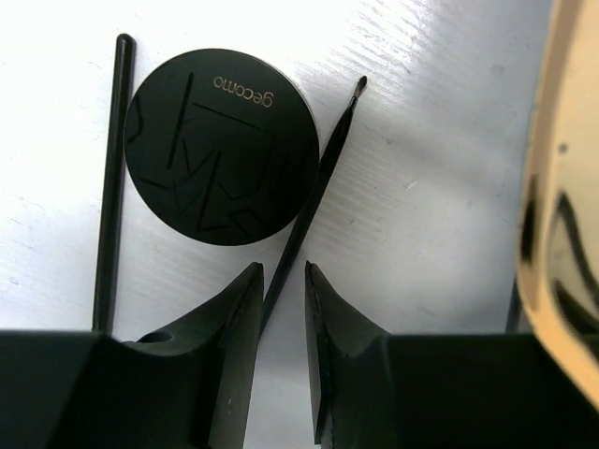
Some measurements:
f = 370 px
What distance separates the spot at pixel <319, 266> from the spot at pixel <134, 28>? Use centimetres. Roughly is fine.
11 centimetres
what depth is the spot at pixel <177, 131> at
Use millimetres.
112 millimetres
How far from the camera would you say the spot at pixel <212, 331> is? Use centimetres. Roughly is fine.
8 centimetres
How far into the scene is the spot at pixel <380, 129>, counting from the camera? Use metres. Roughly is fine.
0.14 metres
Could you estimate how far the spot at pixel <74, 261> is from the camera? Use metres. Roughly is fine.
0.16 metres
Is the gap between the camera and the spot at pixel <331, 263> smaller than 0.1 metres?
no
